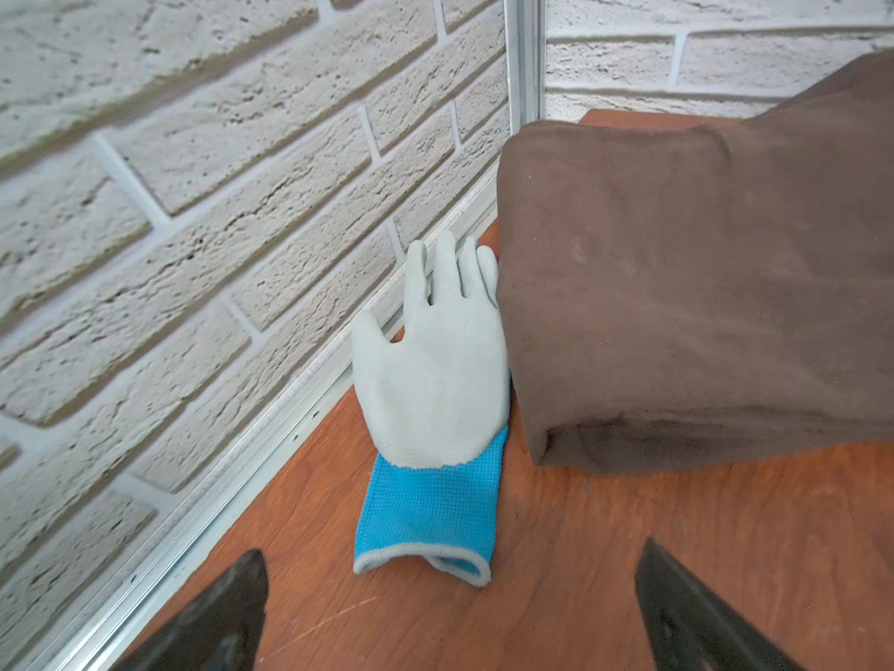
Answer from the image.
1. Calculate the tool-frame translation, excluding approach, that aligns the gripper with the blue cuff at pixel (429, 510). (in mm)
13 mm left, 62 mm down
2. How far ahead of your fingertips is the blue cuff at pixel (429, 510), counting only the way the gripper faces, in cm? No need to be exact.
7 cm
